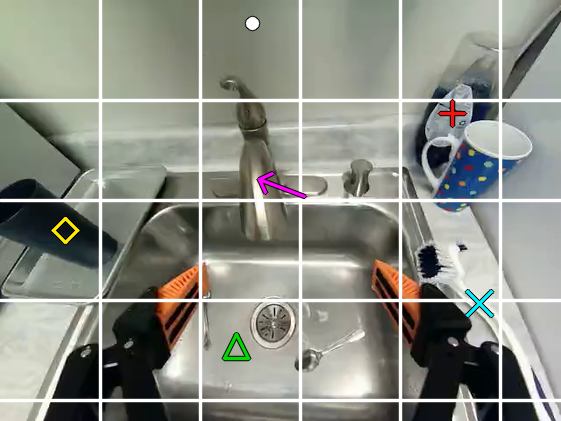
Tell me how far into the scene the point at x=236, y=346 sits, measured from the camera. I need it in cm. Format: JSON {"answer_cm": 49.5}
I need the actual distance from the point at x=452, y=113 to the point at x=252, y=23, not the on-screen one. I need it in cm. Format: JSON {"answer_cm": 35.0}
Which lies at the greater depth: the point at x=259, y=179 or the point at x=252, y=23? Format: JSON {"answer": "point at x=252, y=23"}
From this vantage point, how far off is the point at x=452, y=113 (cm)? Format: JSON {"answer_cm": 33.7}
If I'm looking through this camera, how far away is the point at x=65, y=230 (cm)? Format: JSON {"answer_cm": 32.4}
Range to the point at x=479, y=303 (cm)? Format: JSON {"answer_cm": 29.4}
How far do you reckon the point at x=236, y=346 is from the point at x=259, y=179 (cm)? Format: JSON {"answer_cm": 45.5}
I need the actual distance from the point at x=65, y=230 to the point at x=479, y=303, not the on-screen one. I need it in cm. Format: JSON {"answer_cm": 63.6}
